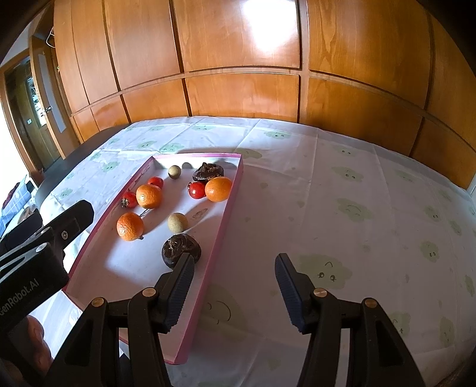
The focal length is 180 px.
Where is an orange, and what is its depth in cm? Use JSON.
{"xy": [219, 187], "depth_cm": 24.2}
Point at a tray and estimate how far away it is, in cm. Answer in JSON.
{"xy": [111, 268], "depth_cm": 19.7}
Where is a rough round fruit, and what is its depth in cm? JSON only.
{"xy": [148, 195], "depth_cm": 24.0}
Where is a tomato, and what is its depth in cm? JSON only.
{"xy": [195, 188], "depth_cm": 25.6}
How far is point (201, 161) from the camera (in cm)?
31.9
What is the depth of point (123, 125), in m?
0.67
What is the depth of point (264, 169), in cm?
31.4
